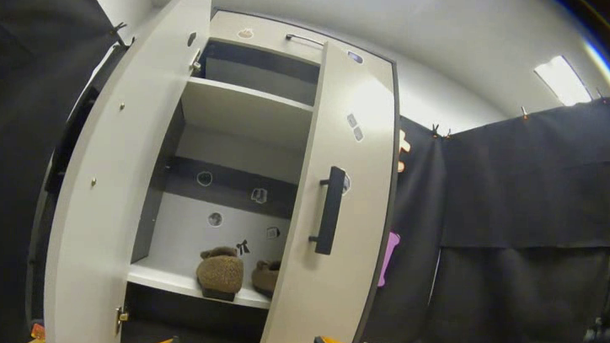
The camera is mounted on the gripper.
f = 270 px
Prompt: The surface at (200, 137): how much farther than the surface at (242, 321) in inches? Reply in plain English.
Response: 4.5 inches.

Prompt: How far is the surface at (432, 93) to the surface at (106, 71) in inches? Reply in plain English.
Response: Close to 81.1 inches.

Prompt: Can you tell me whether the surface at (106, 71) or the surface at (243, 314) is closer to the camera? Reply in plain English.
Response: The surface at (243, 314) is the nearer one.

Prompt: If you measured from the camera, how much farther would the surface at (437, 162) be than the surface at (285, 25) in inches? Reply in plain English.
Response: About 20.7 inches.

